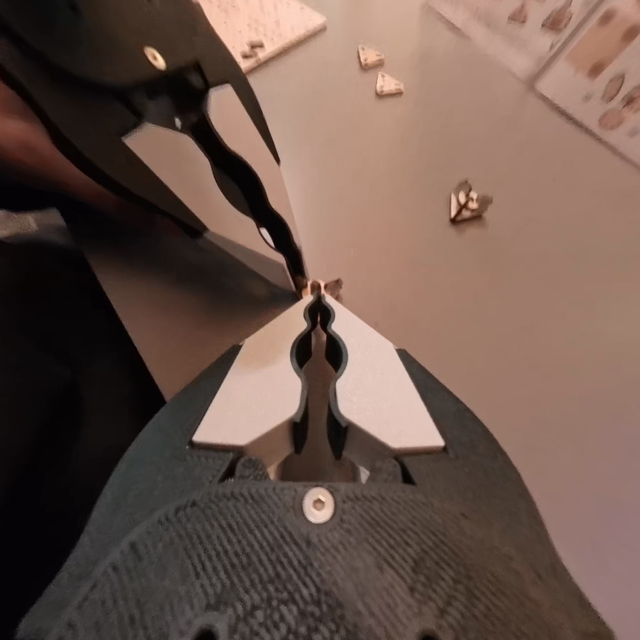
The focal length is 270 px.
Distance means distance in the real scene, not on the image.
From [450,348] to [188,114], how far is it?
0.194 m

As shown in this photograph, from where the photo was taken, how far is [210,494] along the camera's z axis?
51 mm

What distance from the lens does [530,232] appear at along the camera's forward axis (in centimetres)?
21.6

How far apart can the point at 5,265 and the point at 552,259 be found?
14.12 inches

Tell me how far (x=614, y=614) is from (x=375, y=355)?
7.31 inches

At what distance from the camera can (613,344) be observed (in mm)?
186

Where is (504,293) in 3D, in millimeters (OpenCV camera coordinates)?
(132, -19, 193)

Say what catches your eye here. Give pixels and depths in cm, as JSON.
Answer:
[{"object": "printed instruction sheet", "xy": [595, 79], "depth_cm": 25.3}, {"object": "punched wooden sheet", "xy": [277, 27], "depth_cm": 27.4}, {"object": "assembly", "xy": [330, 285], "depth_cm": 17.4}]

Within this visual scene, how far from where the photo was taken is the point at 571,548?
0.139 meters

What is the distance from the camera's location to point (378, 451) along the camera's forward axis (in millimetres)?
66

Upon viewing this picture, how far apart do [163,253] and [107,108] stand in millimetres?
94

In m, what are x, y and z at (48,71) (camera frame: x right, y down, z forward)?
(-0.085, -0.078, 0.084)

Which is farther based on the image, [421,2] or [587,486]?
[421,2]

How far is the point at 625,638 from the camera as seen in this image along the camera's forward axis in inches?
5.04

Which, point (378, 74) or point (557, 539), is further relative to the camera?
point (378, 74)

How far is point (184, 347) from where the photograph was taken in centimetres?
15.8

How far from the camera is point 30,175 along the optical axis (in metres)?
0.126

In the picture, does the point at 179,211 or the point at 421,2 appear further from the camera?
the point at 421,2
